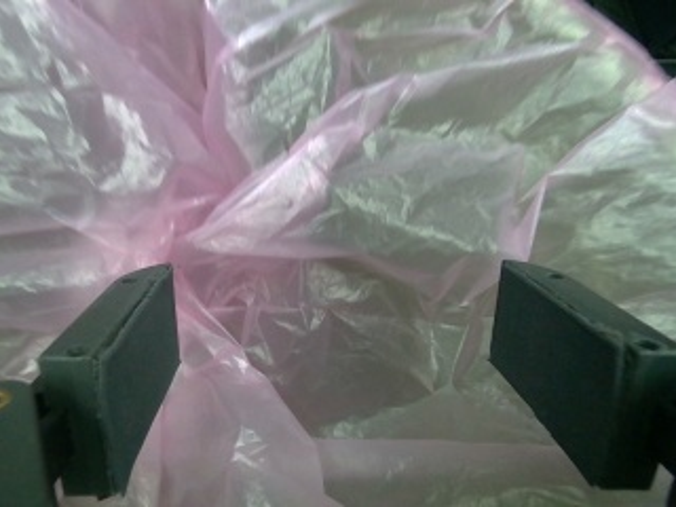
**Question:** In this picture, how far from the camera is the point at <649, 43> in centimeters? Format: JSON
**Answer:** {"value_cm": 145.7}

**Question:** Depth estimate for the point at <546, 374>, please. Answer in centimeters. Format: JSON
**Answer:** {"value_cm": 8.6}

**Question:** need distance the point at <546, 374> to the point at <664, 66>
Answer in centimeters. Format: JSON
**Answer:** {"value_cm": 193.7}

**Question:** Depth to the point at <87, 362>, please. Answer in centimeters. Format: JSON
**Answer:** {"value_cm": 6.0}

